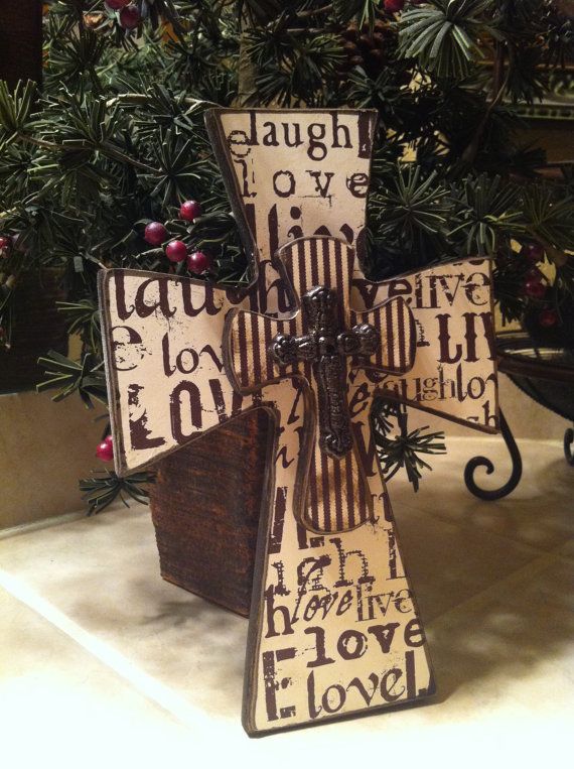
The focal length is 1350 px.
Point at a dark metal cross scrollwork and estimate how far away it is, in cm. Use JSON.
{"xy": [327, 363], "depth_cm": 62.9}
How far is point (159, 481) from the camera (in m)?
0.76
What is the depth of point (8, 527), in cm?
88.2
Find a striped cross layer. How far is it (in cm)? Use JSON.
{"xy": [304, 336], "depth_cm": 62.9}
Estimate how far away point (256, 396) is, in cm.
63.1
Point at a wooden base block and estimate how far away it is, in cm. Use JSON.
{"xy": [212, 510], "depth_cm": 73.5}
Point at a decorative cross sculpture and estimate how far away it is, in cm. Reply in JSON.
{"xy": [302, 383], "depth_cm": 63.5}
